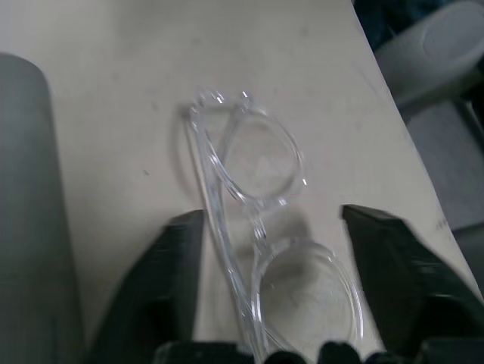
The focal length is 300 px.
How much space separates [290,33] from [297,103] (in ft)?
0.12

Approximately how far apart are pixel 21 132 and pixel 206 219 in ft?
0.24

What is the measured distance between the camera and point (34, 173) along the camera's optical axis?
10.4 cm

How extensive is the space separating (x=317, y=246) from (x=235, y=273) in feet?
0.11

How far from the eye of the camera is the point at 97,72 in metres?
0.13

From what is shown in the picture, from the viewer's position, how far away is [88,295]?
107 millimetres

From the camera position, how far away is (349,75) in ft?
0.46

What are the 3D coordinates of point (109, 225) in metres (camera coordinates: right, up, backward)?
(-0.051, -0.015, -0.115)

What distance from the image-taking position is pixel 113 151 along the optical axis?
0.12 m

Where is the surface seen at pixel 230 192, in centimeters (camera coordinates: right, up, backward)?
(-0.5, -0.3, -12.2)

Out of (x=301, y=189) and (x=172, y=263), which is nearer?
(x=172, y=263)

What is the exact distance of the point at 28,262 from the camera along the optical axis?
92mm

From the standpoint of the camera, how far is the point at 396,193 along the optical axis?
4.95 inches

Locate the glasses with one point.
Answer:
(260, 226)

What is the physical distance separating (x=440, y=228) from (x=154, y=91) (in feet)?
0.44

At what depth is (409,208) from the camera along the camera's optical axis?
4.89 inches

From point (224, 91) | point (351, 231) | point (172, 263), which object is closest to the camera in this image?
point (172, 263)

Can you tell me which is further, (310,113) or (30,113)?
(310,113)
